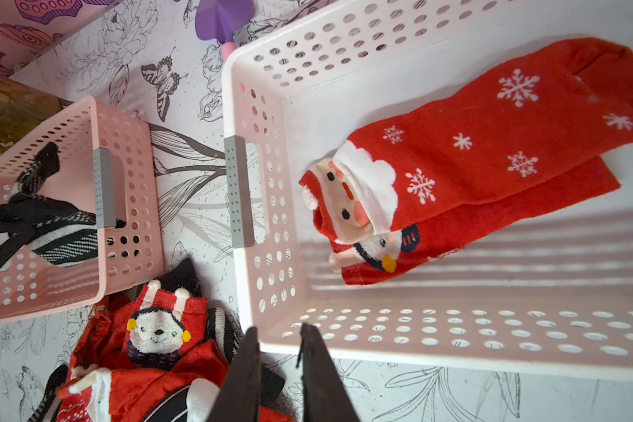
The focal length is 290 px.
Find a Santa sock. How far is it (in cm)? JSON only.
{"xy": [576, 100], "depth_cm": 16.9}
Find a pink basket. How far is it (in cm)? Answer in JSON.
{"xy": [105, 180], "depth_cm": 30.0}
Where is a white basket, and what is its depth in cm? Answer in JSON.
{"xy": [571, 296], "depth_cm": 18.4}
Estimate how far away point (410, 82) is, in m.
0.244
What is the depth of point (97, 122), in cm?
31.4
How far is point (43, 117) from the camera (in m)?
0.485
